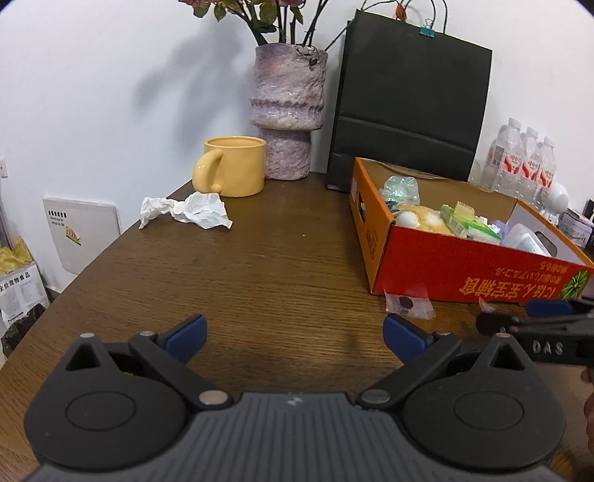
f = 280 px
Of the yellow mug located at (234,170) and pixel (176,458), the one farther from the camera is the yellow mug located at (234,170).
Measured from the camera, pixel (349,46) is 355 mm away.
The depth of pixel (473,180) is 483 mm.
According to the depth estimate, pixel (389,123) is 410 mm from the camera.
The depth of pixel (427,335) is 101 mm.
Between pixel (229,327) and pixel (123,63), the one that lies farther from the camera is pixel (123,63).
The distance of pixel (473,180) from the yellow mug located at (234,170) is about 472 mm.
